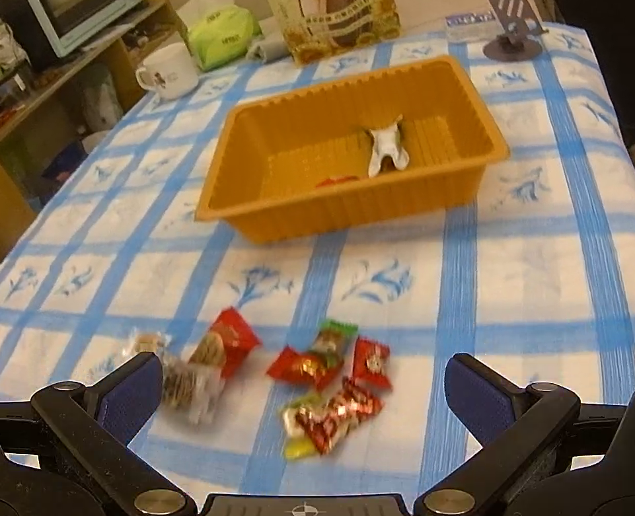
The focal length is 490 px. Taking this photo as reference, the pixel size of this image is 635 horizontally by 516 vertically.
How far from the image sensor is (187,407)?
1.117ft

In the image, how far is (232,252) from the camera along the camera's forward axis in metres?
0.482

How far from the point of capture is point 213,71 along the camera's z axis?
87.7 cm

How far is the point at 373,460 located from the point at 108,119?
147.8cm

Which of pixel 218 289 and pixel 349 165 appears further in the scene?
pixel 349 165

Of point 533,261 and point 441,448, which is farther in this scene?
point 533,261

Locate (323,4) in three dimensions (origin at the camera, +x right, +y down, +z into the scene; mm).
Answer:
(11, -393, 697)

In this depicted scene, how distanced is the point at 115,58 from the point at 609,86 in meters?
1.401

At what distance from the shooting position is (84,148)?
1.358 metres

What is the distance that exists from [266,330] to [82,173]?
1.716ft

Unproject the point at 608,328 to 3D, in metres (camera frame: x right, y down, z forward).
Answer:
(0.207, 0.052, 0.307)

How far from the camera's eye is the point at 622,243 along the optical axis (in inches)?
13.78

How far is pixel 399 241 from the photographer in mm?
428

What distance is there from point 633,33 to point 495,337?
97.1cm

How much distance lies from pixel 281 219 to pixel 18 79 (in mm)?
1113

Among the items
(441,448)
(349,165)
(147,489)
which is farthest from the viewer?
(349,165)

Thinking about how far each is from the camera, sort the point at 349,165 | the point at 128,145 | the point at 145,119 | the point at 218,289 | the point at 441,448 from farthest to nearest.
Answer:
1. the point at 145,119
2. the point at 128,145
3. the point at 349,165
4. the point at 218,289
5. the point at 441,448

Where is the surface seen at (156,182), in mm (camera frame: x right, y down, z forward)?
(-215, -101, 635)

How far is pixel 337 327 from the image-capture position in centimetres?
36.7

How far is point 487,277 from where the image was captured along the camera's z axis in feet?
1.227

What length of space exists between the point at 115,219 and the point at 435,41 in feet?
1.772

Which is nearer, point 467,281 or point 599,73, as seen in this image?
point 467,281

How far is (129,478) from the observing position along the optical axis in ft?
0.204
